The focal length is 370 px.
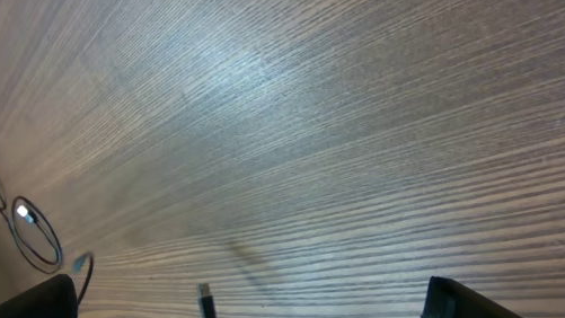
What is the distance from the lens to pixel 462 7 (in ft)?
0.675

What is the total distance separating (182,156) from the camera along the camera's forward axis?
1.151 feet

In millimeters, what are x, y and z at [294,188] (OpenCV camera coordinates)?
(10, 25, 305)

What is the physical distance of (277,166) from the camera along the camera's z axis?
11.97 inches

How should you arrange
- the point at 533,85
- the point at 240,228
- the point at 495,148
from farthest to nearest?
the point at 240,228, the point at 495,148, the point at 533,85

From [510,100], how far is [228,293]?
325 mm

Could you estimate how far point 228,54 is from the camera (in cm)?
28.4

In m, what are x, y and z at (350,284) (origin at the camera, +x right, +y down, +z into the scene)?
(0.058, 0.109, 0.319)

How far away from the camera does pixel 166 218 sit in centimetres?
40.2

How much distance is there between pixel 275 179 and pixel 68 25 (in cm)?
26.4

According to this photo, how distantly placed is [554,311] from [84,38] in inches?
17.60

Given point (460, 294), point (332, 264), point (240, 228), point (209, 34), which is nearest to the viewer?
point (460, 294)

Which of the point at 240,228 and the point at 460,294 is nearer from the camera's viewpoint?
the point at 460,294

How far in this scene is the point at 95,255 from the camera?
0.516m

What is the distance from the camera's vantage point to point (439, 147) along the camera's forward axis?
24.1cm

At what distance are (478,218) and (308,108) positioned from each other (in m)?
0.135

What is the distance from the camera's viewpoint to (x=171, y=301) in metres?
0.467

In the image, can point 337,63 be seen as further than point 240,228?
No

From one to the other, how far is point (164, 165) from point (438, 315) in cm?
32.1

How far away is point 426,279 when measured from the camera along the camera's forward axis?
283 mm

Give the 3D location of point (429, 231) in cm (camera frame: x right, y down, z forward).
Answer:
(10.4, 5.2, 26.7)

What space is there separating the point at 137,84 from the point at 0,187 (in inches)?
17.27

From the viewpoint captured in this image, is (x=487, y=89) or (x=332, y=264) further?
(x=332, y=264)
